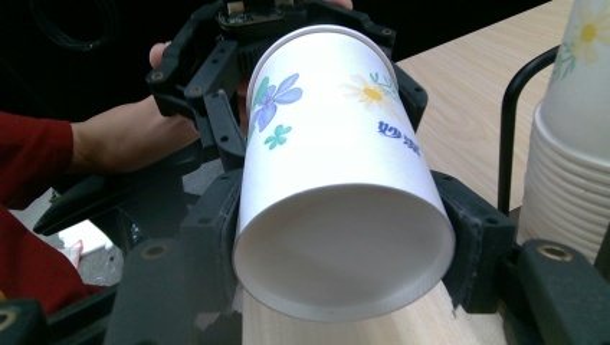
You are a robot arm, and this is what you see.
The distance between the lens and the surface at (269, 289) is 0.074 m.
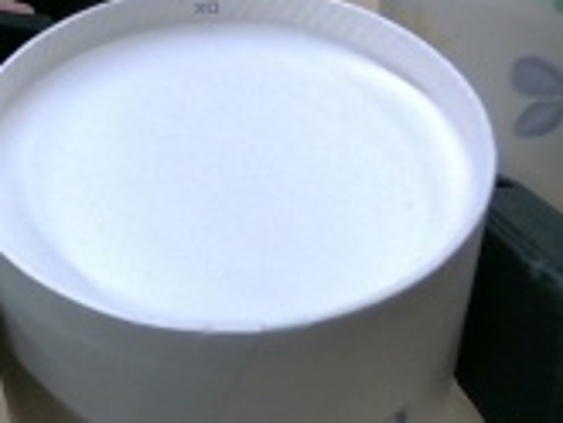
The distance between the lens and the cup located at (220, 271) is 0.071 m.
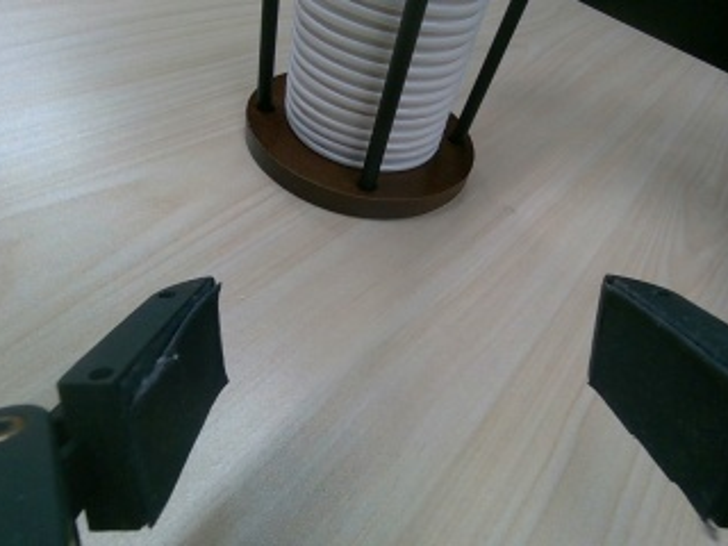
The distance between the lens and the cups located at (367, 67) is 0.174 m.
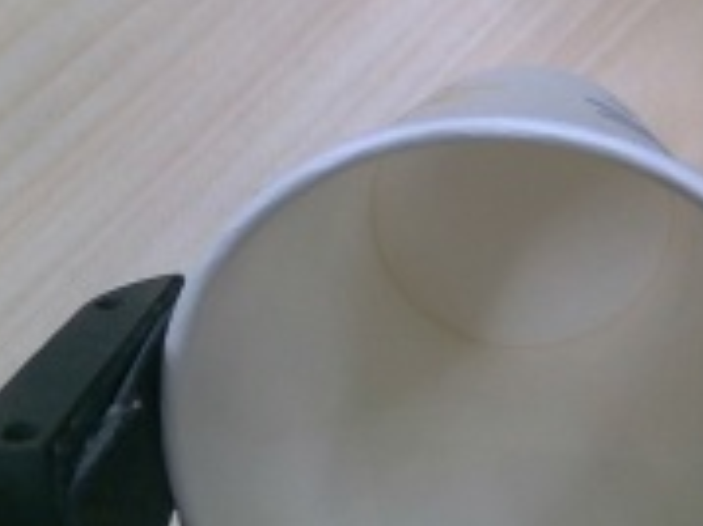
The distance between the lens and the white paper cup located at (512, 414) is 0.123 m.
